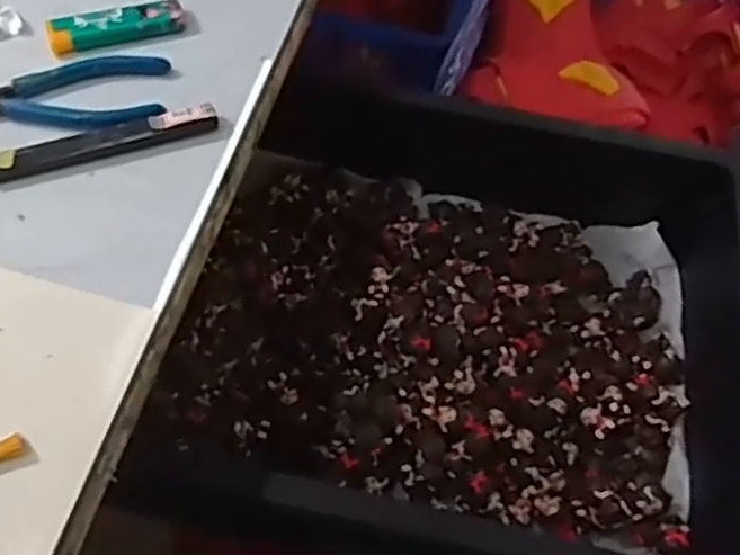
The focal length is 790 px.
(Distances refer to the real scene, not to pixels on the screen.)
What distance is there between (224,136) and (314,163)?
36.4 centimetres

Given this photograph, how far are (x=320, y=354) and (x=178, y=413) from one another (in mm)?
129

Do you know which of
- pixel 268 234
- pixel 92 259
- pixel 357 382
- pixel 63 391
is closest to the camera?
pixel 63 391

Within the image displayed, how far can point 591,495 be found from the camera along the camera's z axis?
632 mm

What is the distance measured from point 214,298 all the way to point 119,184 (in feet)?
0.943

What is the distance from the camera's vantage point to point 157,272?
1.371ft

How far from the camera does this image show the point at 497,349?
662 mm

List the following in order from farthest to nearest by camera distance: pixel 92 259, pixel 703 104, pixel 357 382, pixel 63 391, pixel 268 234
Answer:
pixel 703 104 > pixel 268 234 > pixel 357 382 > pixel 92 259 > pixel 63 391

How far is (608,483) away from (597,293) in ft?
0.646

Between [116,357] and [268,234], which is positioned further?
[268,234]

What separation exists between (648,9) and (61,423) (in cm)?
123.9

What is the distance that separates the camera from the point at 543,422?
653 mm

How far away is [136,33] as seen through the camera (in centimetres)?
46.0

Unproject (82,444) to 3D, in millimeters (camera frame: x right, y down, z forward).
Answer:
(-124, 72, 332)

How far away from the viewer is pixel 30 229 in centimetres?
39.1

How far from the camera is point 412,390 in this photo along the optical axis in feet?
2.119

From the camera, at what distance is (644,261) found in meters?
0.789

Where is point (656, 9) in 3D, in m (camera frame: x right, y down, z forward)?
(0.451, -0.423, 1.324)

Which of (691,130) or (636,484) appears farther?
(691,130)

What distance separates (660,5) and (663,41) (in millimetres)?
106

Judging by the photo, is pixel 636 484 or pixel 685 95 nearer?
pixel 636 484

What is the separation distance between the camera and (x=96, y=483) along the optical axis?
33.0 centimetres

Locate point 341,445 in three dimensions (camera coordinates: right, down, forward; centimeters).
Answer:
(-2.3, 13.3, 62.2)
